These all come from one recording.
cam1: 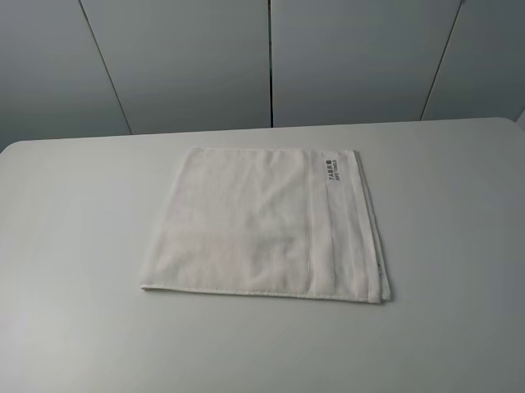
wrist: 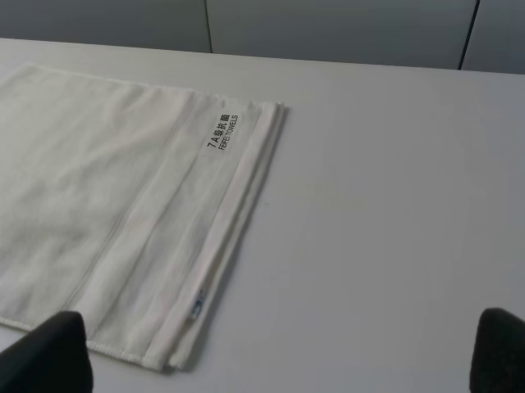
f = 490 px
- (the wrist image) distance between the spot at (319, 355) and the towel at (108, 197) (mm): 262
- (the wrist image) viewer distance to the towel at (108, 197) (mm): 500
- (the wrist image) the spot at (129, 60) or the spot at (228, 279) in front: spot at (228, 279)
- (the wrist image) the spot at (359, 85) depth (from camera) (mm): 615
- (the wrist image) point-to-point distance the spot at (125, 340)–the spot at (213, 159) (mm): 216
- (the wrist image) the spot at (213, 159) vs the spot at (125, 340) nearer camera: spot at (125, 340)
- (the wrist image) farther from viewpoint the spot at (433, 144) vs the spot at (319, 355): spot at (433, 144)
